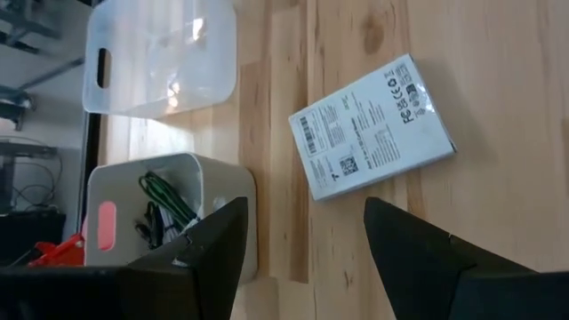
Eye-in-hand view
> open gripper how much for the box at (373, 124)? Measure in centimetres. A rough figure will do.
Roughly 12 cm
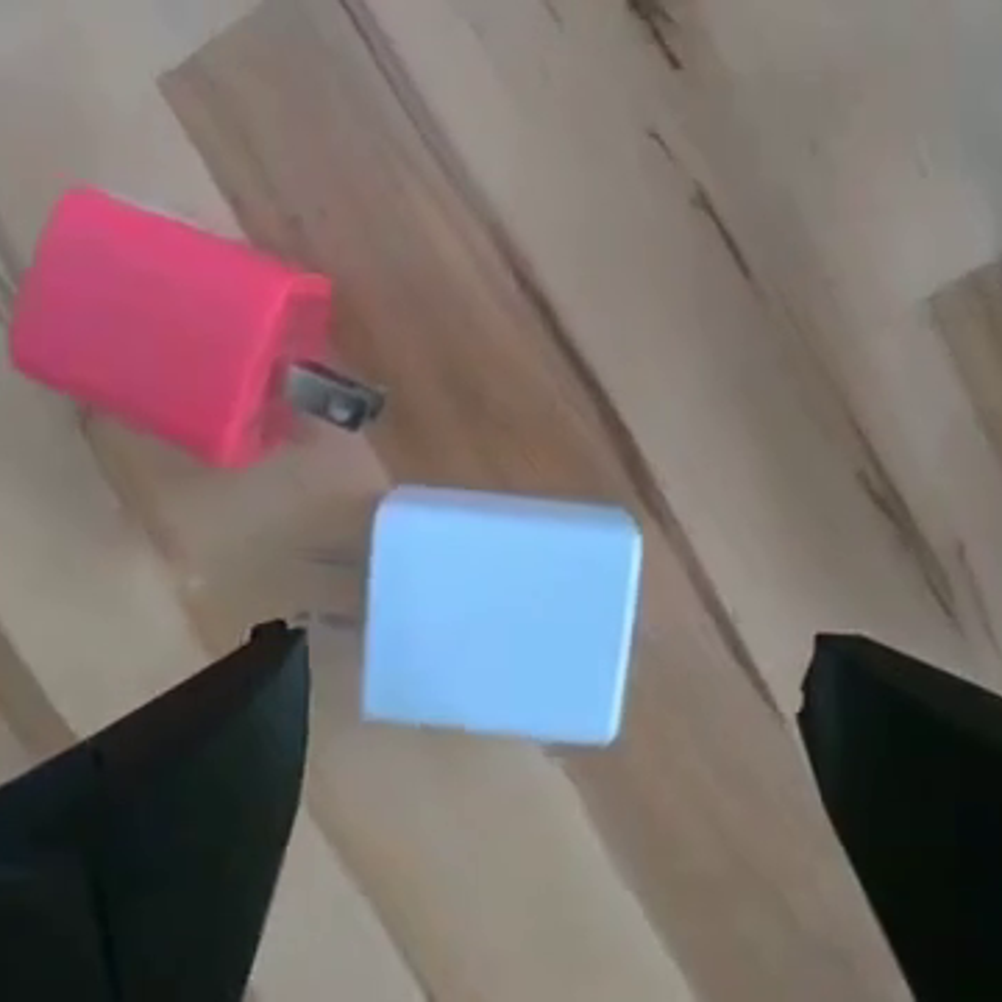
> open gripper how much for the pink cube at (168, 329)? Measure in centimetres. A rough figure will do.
Roughly 4 cm
